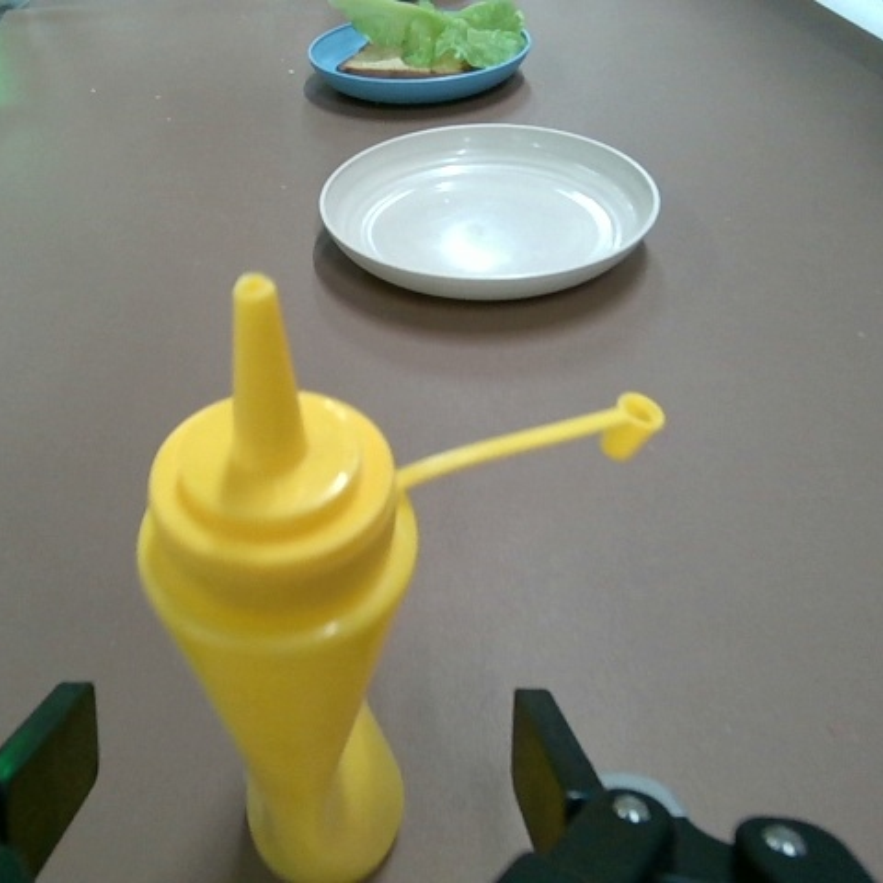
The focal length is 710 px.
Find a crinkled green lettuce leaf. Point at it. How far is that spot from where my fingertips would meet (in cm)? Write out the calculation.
Where the fingertips would meet: at (311, 703), depth: about 16.4 cm
Crinkled green lettuce leaf: at (482, 35), depth: about 60.4 cm
Forward = object depth - fingertip depth = 60.4 - 16.4 = 44.0 cm
Right of the fingertips: about 11.8 cm
Down from the fingertips: about -40.9 cm
Straight-line distance = sqrt(forward^2 + right^2 + down^2) = sqrt(44.0^2 + 11.8^2 + (-40.9)^2) = 61.2 cm
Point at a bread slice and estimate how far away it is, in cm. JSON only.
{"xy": [372, 63], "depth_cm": 61.1}
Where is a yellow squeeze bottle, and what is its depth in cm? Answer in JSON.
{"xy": [276, 547], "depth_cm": 9.7}
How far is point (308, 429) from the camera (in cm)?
10.5
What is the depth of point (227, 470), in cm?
9.8
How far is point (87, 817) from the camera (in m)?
0.214
